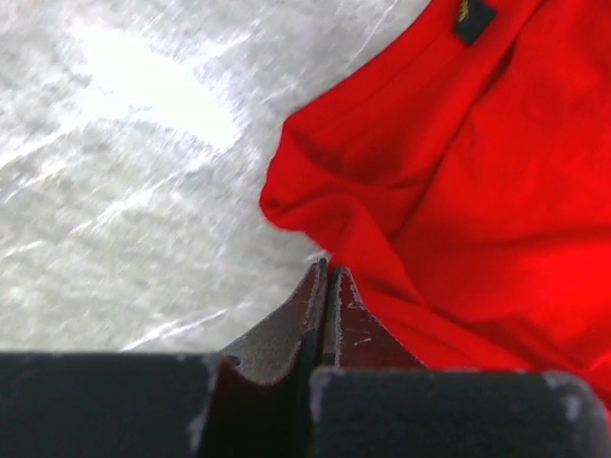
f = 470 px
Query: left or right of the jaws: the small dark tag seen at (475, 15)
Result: Right, as far as I can tell.
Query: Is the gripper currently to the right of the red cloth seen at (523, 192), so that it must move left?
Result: no
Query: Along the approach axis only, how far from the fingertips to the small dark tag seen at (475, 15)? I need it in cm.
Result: Estimated 9.2 centimeters.
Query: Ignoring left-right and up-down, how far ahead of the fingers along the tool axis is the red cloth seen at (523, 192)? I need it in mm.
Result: Roughly 66 millimeters.
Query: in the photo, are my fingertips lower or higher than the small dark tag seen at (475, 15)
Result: The fingertips are lower in the photo.
